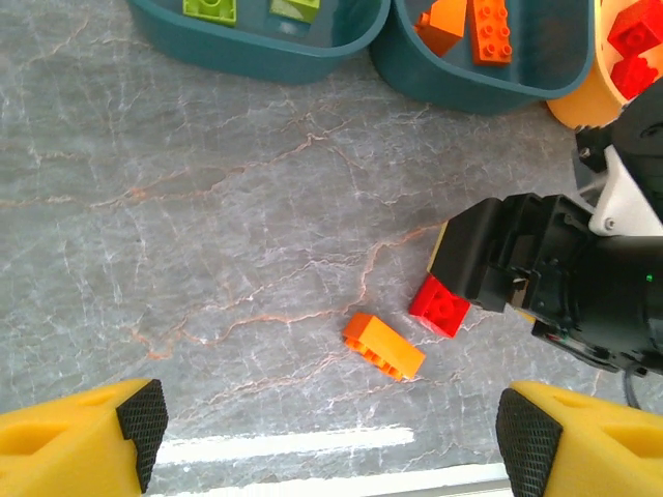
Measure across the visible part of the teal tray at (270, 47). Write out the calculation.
True size: about 13.4 cm
Opposite edges: (149, 42), (370, 42)
Size in pixels = 370 - 149 = 221 px
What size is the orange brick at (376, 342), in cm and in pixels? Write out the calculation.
True size: about 5.5 cm
Opposite edges: (349, 322), (415, 371)
Size in pixels = sqrt((415 - 349)^2 + (371 - 322)^2) = 82 px
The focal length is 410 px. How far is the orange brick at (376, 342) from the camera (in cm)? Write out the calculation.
Distance = focal length * true size / size in pixels = 410 * 5.5 / 82 = 27.5 cm
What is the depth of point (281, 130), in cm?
28.8
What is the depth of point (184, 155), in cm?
26.6
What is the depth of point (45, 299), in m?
0.236
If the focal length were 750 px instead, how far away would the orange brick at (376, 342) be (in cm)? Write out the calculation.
Distance = focal length * true size / size in pixels = 750 * 5.5 / 82 = 50.3 cm
